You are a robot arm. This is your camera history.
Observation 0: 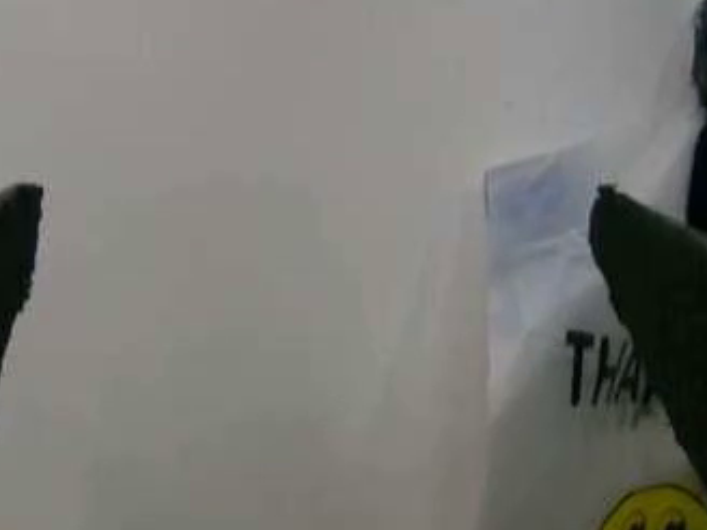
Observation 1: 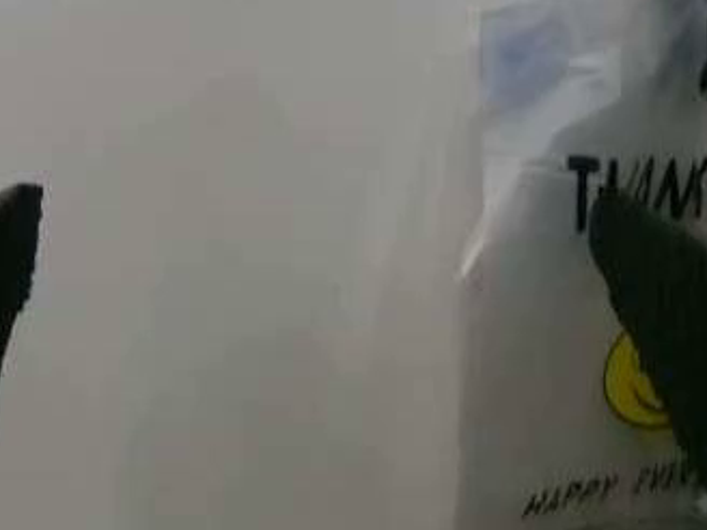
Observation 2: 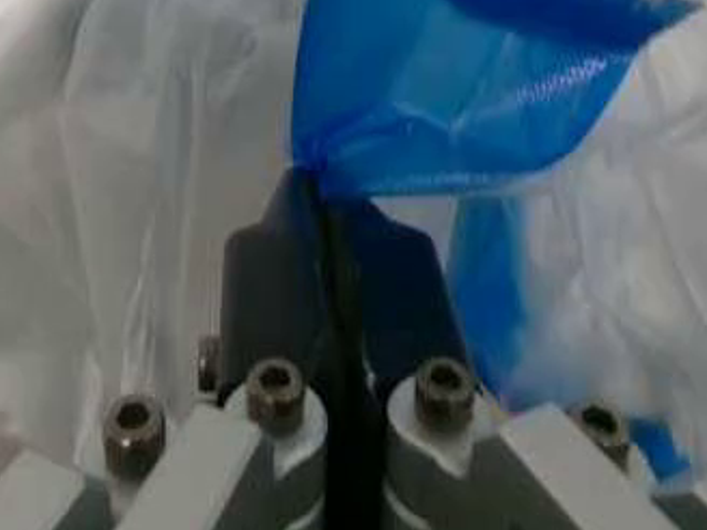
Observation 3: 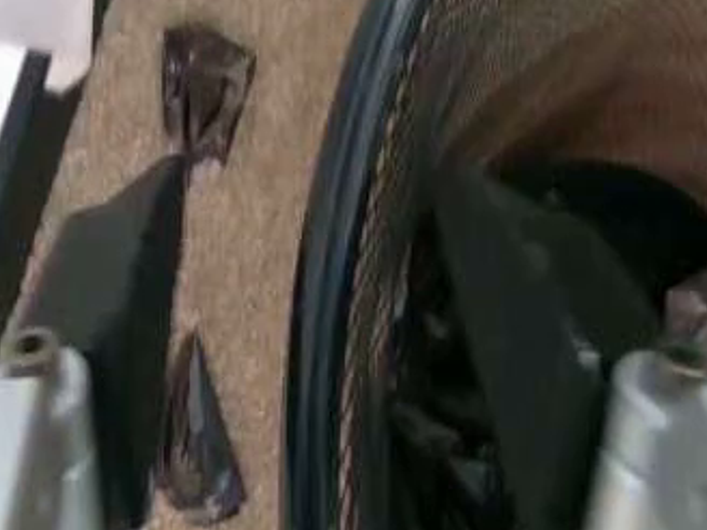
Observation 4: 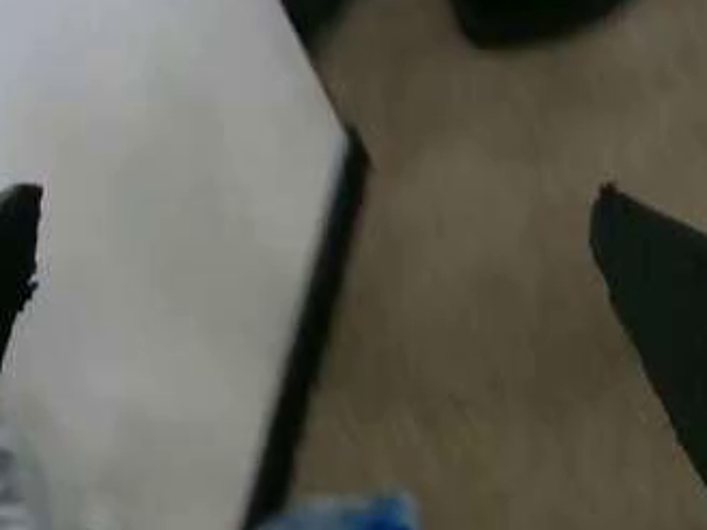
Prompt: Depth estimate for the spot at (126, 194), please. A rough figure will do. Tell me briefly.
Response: Looks like 51 cm.

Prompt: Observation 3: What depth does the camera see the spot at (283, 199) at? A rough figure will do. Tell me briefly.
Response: 37 cm.

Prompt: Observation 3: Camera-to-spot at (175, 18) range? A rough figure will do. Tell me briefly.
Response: Around 38 cm.

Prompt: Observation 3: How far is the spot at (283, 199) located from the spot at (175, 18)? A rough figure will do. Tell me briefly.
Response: Close to 10 cm.

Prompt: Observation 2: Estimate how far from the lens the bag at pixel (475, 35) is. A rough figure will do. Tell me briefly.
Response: Estimated at 13 cm.

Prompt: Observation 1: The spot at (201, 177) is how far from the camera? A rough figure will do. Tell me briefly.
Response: Approximately 40 cm.

